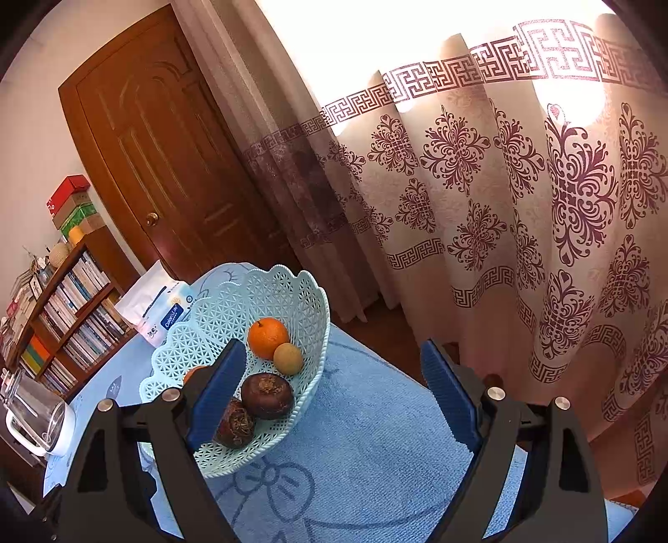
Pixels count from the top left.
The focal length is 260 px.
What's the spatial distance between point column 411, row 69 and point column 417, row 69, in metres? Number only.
0.009

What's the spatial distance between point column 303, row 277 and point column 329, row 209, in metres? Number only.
0.744

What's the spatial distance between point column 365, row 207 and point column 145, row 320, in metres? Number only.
0.550

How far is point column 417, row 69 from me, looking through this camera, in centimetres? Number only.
24.9

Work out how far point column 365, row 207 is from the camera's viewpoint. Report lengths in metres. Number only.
0.629

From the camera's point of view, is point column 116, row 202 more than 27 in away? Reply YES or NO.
YES.

